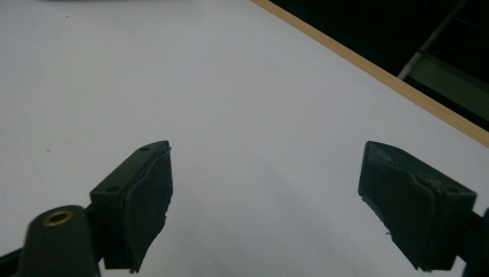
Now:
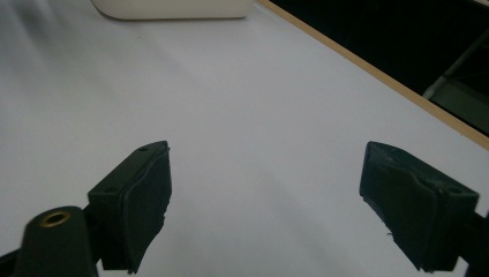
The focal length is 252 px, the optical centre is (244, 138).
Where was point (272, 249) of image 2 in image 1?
[185, 230]
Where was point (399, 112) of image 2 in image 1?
[353, 84]
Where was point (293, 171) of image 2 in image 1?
[224, 148]
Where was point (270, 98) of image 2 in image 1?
[210, 74]
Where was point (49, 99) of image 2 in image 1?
out of view
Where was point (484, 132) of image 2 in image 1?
[459, 105]
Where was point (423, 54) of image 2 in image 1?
[400, 31]
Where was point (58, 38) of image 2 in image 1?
out of view
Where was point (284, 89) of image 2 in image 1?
[228, 65]
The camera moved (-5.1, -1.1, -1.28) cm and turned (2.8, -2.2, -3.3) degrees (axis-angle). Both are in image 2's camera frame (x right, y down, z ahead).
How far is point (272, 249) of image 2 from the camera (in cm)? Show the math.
Same point in image 1: (185, 230)
Lens distortion: small
Without the rotation = (185, 230) rotated by (-2.8, 2.2, 3.3) degrees = (189, 240)
Disparity in x = 189 - 272 = -83 px
Pixels from centre = 189 - 244 = -55 px
Depth = (focal length × move right - pixels from centre × move ahead) / disparity = (252 × (-5.1) - (-55) × (-1.28)) / (-83) = (-1285.2 - 70.4) / (-83) = -1355.6 / (-83) = 16.3 cm
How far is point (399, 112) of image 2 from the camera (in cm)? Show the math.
Same point in image 1: (353, 84)
Lens distortion: small
Without the rotation = (353, 84) rotated by (-2.8, 2.2, 3.3) degrees = (366, 103)
Disparity in x = 366 - 399 = -33 px
Pixels from centre = 366 - 244 = 122 px
Depth = (focal length × move right - pixels from centre × move ahead) / disparity = (252 × (-5.1) - 122 × (-1.28)) / (-33) = (-1285.2 - (-156.16)) / (-33) = -1129.04 / (-33) = 34.2 cm
